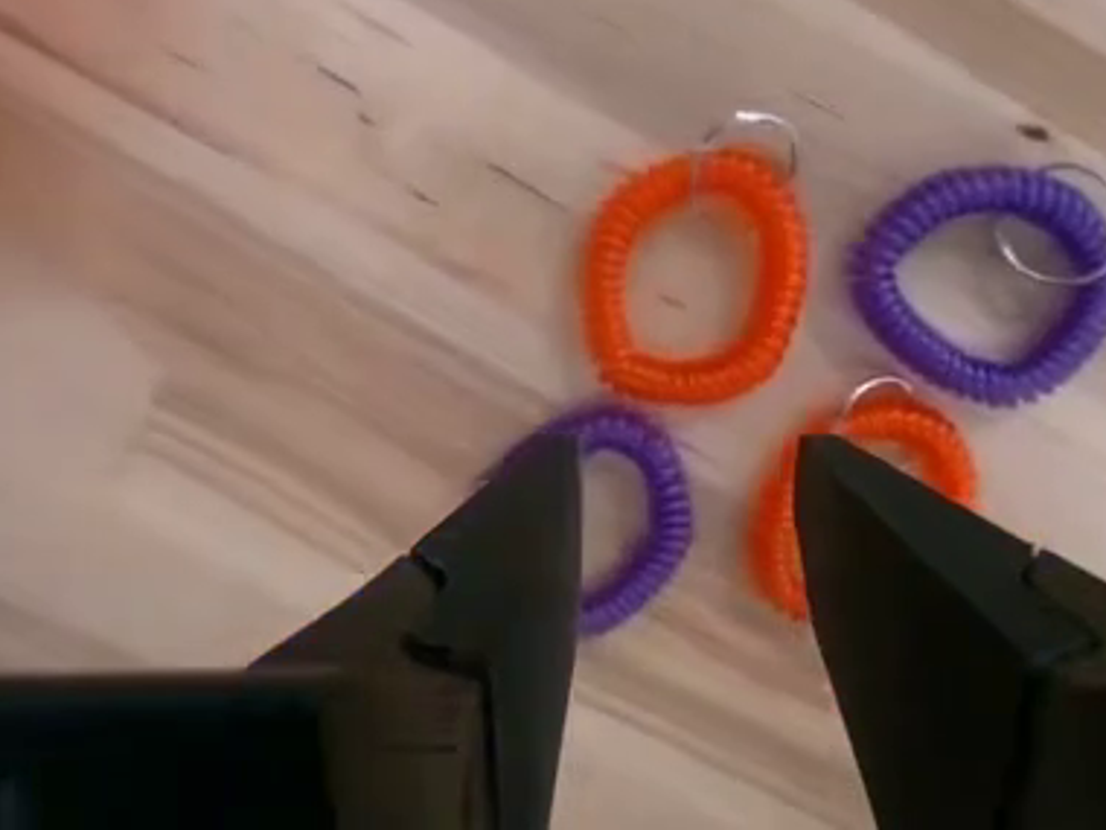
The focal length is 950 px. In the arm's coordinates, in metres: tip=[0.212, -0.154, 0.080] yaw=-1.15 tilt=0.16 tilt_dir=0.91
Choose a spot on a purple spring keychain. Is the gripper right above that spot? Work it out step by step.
Purple spring keychain: at (1025, 193)
Where the gripper would land: (693, 301)
Offset right in the picture: about 0.065 m
Offset up in the picture: about 0.023 m
Picture right, in the arm's axes = (cos(yaw), sin(yaw)) = (cos(-1.15), sin(-1.15)) = (0.408, -0.913)
Picture up, in the arm's axes = (-sin(yaw), cos(yaw)) = (0.913, 0.408)
Move = offset right * picture right + offset up * picture up = 0.065 * (0.408, -0.913) + 0.023 * (0.913, 0.408) = (0.048, -0.050) m
Target = tip + move = (0.212, -0.154) + (0.048, -0.050) = (0.260, -0.204) m
Length of the move = sqrt(0.048^2 + (-0.050)^2) = 0.069 m
Lined up (within 0.02 m)? 0.069 >= 0.02, so no
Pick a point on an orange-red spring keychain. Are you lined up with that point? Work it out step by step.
Orange-red spring keychain: at (729, 173)
Where the gripper would land: (693, 301)
Offset right in the picture: about 0.006 m
Offset up in the picture: about 0.027 m
Picture right, in the arm's axes = (cos(yaw), sin(yaw)) = (cos(-1.15), sin(-1.15)) = (0.408, -0.913)
Picture up, in the arm's axes = (-sin(yaw), cos(yaw)) = (0.913, 0.408)
Move = offset right * picture right + offset up * picture up = 0.006 * (0.408, -0.913) + 0.027 * (0.913, 0.408) = (0.027, 0.006) m
Target = tip + move = (0.212, -0.154) + (0.027, 0.006) = (0.239, -0.148) m
Length of the move = sqrt(0.027^2 + 0.006^2) = 0.028 m
Lined up (within 0.02 m)? 0.028 >= 0.02, so no
